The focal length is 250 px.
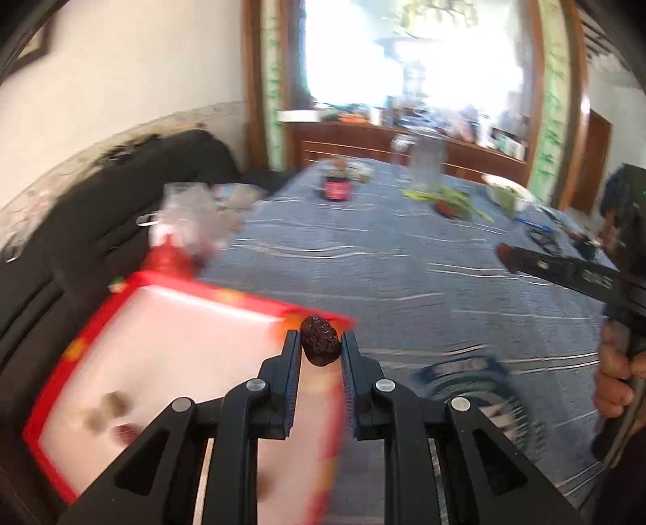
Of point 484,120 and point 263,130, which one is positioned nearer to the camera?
point 484,120

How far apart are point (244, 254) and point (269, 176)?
1.047m

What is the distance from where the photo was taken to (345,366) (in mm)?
93

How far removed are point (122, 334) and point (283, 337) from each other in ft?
0.613

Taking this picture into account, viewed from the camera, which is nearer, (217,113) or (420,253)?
(420,253)

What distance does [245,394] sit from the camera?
73 millimetres

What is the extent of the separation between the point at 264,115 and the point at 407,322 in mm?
1524

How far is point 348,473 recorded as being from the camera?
0.140m

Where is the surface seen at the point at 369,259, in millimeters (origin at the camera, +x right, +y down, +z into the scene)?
(66, -18, 333)

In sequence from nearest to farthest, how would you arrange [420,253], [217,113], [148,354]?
[148,354]
[420,253]
[217,113]

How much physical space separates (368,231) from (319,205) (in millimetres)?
121

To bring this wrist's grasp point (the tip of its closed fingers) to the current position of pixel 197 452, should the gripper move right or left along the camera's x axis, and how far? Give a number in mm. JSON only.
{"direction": "left", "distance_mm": 38}

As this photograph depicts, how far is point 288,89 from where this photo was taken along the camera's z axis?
41.45 inches

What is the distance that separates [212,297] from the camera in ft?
0.813

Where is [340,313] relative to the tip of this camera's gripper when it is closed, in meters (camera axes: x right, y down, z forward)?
(0.021, 0.009, 0.134)

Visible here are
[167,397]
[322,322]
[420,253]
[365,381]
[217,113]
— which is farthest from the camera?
[217,113]

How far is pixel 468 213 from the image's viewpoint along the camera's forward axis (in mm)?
433

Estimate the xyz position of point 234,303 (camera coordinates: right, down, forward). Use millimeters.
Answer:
(-89, 31, 245)

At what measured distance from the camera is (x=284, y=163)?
4.396 feet

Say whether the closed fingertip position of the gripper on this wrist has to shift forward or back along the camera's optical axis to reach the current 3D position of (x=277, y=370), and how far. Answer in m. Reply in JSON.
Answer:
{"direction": "back", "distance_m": 0.041}

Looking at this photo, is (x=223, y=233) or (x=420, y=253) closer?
(x=420, y=253)

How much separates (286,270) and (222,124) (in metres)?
1.484

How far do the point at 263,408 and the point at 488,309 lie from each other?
0.968 ft

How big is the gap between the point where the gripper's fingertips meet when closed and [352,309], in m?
0.143

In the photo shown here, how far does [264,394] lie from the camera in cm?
7.5

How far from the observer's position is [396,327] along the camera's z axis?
0.813 ft

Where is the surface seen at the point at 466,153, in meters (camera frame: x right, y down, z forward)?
(0.612, -0.501, 0.826)
